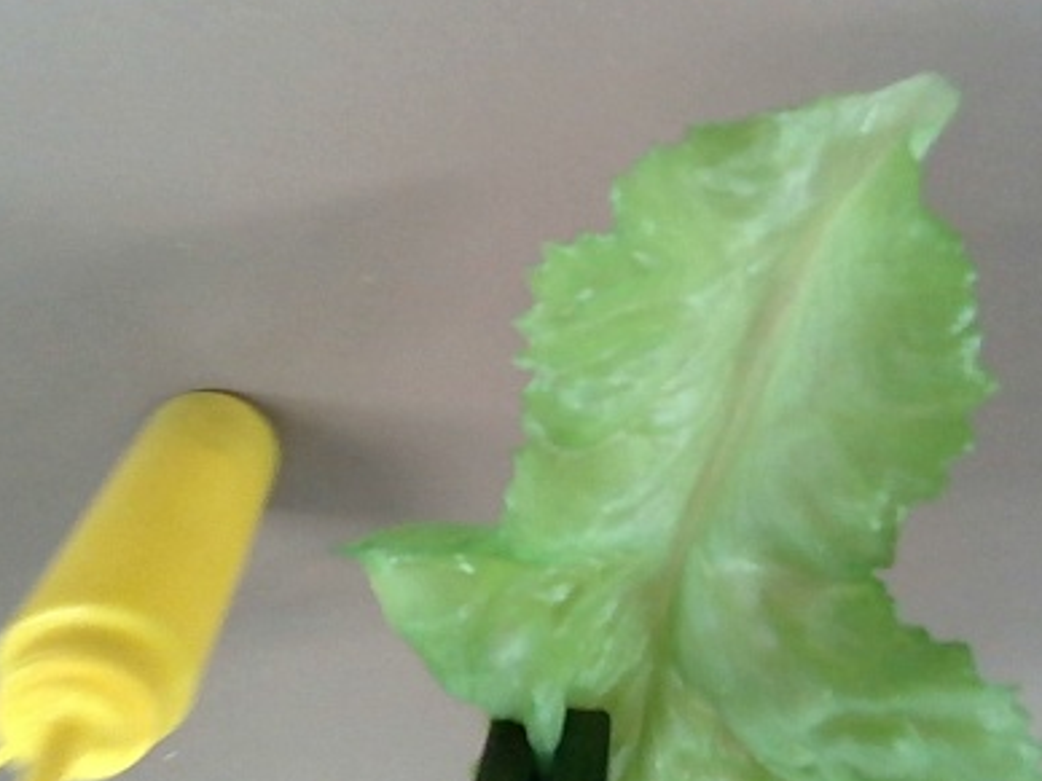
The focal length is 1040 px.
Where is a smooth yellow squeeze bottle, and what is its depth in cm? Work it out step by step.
Position in the image: (95, 666)
Endpoints: (23, 609), (181, 719)
Span in pixels = √((181 − 23)² + (719 − 609)²) = 193 px
Physical span ≈ 4.7 cm
Distance from the camera = focal length × physical span ÷ span in pixels = 1040 × 4.7 ÷ 193 = 25.3 cm
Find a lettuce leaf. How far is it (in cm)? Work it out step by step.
Position in the image: (758, 379)
Endpoints: (374, 585), (903, 512)
Span in pixels = √((903 − 374)² + (585 − 512)²) = 534 px
Physical span ≈ 8.8 cm
Distance from the camera = focal length × physical span ÷ span in pixels = 1040 × 8.8 ÷ 534 = 17.1 cm
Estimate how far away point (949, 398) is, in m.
0.166
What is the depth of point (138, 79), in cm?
32.9
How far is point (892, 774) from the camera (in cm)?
17.2
